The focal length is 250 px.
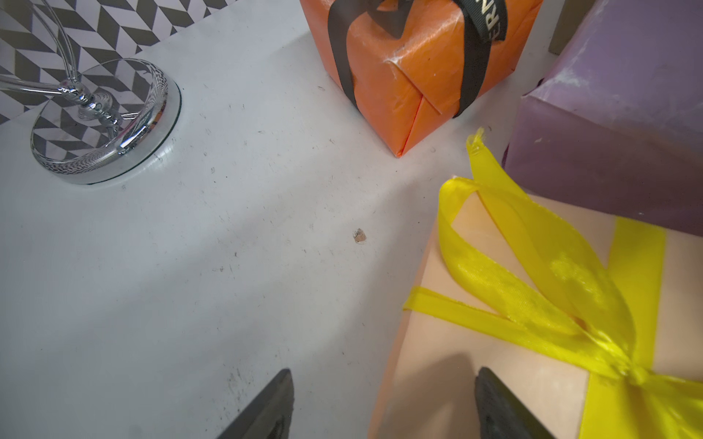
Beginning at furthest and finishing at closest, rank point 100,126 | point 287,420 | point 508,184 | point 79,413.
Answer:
point 100,126 → point 79,413 → point 508,184 → point 287,420

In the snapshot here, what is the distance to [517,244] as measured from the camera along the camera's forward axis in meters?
0.110

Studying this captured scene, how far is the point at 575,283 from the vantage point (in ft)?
0.322

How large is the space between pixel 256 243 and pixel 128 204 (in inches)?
5.87

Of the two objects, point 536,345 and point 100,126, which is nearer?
point 536,345

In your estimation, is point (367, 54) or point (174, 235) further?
point (174, 235)

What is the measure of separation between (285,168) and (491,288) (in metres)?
0.191

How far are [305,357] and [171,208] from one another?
0.184 meters

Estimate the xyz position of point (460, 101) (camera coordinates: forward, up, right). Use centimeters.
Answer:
(20.2, 9.7, 8.0)

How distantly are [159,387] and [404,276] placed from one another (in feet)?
0.626

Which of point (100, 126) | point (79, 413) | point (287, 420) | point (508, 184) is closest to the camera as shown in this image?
point (287, 420)

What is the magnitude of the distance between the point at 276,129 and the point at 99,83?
21.4cm

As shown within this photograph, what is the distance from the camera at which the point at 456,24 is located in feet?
0.497

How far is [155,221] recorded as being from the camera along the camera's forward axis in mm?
227

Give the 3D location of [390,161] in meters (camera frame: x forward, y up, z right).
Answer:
(0.214, 0.054, 0.024)

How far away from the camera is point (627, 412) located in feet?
0.287

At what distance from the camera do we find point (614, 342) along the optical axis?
0.091 m

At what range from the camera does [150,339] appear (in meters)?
0.188

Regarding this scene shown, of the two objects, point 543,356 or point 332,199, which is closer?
point 543,356

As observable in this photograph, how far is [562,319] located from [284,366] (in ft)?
0.526

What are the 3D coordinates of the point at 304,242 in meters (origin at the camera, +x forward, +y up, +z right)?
(0.198, -0.012, -0.047)

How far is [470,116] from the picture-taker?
0.220 meters

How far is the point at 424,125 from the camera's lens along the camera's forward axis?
0.650 feet
